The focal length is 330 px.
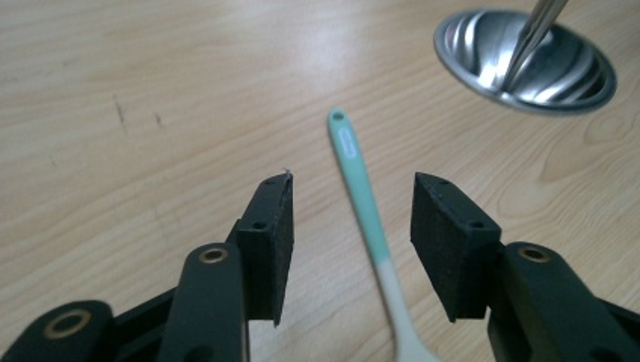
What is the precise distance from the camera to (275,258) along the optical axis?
7.6 centimetres

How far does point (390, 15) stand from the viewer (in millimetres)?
305

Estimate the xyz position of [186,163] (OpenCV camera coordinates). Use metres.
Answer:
(-0.081, -0.011, 0.198)

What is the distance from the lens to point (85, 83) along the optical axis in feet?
0.768

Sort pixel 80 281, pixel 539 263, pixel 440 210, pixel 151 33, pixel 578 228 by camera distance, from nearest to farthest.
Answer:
pixel 539 263 < pixel 440 210 < pixel 80 281 < pixel 578 228 < pixel 151 33

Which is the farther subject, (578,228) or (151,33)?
(151,33)

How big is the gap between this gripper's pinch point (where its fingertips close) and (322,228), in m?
0.067

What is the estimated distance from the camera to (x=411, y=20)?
0.303 metres

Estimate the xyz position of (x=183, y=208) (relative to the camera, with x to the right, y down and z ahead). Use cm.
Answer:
(-7.6, 1.5, 18.0)

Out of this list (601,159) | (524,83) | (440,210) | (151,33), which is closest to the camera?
(440,210)

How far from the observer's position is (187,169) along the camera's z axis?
7.70 inches

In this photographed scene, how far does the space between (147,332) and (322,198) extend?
131mm

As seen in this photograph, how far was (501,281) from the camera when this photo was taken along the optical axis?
0.069 meters

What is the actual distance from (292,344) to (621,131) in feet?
0.872

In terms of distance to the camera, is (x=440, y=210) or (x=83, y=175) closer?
(x=440, y=210)

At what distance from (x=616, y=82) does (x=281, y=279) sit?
1.059 feet

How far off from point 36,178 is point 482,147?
273mm

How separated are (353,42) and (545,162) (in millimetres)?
171

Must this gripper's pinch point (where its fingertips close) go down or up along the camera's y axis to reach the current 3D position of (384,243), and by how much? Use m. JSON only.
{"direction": "down", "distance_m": 0.025}

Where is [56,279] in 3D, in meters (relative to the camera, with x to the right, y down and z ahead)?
(-0.126, 0.047, 0.156)

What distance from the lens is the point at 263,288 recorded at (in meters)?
0.076

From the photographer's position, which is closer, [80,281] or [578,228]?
[80,281]

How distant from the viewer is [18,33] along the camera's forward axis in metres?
0.263

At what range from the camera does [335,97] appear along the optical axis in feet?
0.781

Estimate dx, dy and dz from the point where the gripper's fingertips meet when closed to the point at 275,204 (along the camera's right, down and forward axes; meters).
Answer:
(-0.021, -0.001, -0.028)

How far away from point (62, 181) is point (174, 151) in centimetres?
6.3

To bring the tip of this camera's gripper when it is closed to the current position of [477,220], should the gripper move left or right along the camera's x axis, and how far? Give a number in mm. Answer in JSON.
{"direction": "right", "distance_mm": 26}
